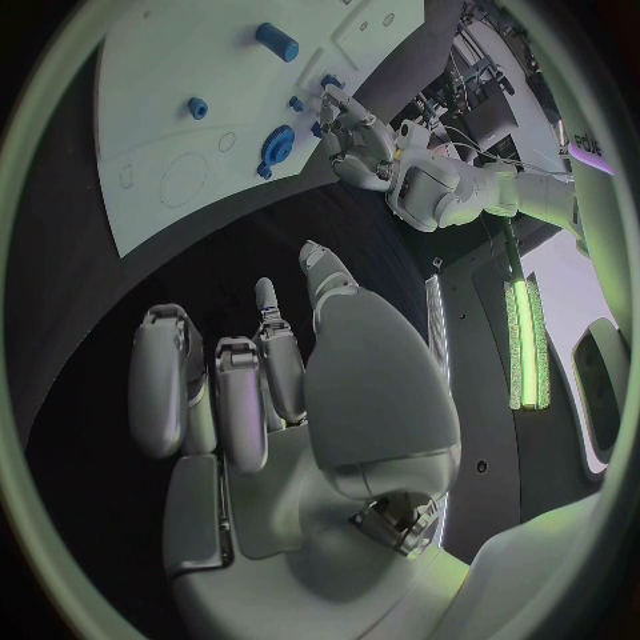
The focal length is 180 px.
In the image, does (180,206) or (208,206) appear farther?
(208,206)

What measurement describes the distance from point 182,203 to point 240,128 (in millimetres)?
103

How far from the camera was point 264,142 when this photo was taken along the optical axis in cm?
20.8

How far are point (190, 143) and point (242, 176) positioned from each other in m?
0.124

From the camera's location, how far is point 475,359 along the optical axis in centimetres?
116.8

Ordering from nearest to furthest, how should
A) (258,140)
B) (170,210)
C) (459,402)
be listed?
(170,210) < (258,140) < (459,402)

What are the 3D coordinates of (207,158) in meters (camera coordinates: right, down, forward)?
(-0.124, -0.150, 0.152)

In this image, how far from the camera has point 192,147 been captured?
12.4cm

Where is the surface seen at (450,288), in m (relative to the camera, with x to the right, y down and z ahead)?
(1.776, -0.333, 1.955)

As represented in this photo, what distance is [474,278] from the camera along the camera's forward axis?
168.5 centimetres

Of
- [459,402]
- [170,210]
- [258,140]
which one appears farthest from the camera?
[459,402]

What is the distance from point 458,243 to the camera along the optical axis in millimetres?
2044

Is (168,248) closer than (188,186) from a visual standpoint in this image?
No

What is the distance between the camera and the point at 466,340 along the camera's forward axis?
53.22 inches

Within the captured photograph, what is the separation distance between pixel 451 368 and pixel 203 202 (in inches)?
72.96

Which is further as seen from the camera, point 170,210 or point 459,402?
point 459,402

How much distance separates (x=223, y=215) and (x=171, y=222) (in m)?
0.125

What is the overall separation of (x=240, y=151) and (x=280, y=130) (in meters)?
0.066

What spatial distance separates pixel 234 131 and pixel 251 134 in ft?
0.102

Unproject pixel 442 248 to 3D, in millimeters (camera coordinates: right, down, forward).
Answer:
(1855, -838, 2157)

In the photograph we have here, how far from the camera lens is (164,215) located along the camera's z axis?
0.514 feet

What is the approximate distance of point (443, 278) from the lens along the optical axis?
2182 millimetres

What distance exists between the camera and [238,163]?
0.203 m
